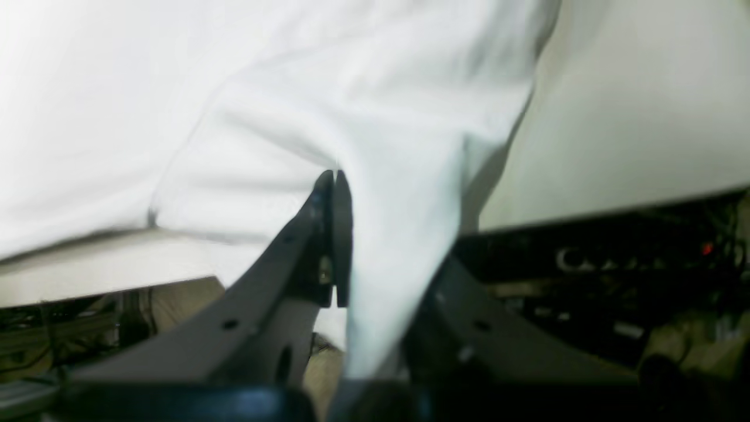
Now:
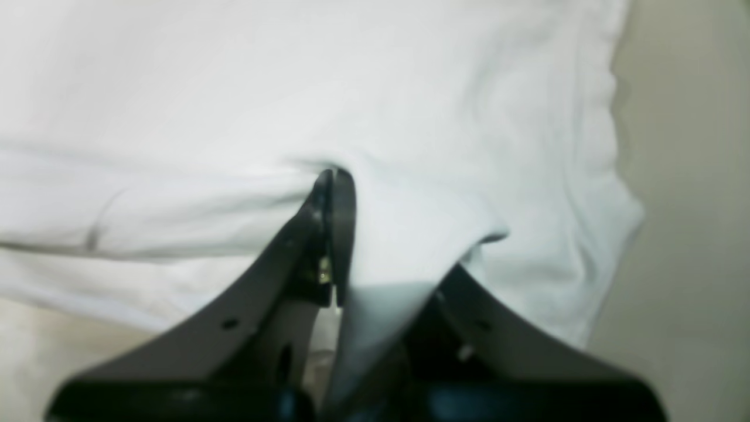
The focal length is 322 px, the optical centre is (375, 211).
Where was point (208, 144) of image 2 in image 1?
out of view
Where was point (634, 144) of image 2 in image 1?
out of view
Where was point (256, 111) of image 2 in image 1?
out of view
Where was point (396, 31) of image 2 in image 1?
out of view
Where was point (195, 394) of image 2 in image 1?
on the gripper
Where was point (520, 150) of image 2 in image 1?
out of view
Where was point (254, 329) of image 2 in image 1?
on the gripper
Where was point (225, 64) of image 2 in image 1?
out of view
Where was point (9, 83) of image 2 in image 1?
out of view
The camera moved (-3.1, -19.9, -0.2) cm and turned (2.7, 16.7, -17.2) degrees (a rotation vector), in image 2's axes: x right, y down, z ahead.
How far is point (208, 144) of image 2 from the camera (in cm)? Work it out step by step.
In image 1: out of view, so can't triangulate
Depth by eye ≈ 15.6 cm
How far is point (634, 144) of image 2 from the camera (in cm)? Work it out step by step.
In image 1: out of view, so can't triangulate
Depth by eye ≈ 18.6 cm
